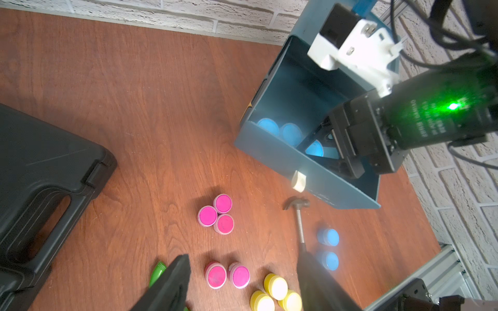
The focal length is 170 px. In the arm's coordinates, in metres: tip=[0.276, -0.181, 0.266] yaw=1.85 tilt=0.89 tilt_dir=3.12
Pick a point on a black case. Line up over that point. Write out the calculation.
Black case: at (54, 165)
Going straight down, the gripper lands at: (198, 240)
Offset right in the picture ≈ -0.200 m
Offset up in the picture ≈ 0.092 m
Picture right, in the arm's axes = (cos(yaw), sin(yaw)) = (cos(1.85), sin(1.85)) = (-0.276, 0.961)
Picture up, in the arm's axes = (-sin(yaw), cos(yaw)) = (-0.961, -0.276)
Move = offset right * picture right + offset up * picture up = -0.200 * (-0.276, 0.961) + 0.092 * (-0.961, -0.276) = (-0.033, -0.218) m
Goal = tip + move = (0.276, -0.181) + (-0.033, -0.218) = (0.243, -0.399) m
Distance to move = sqrt((-0.033)^2 + (-0.218)^2) = 0.220 m
Lined up already (within 0.02 m)? 0.220 >= 0.02, so no
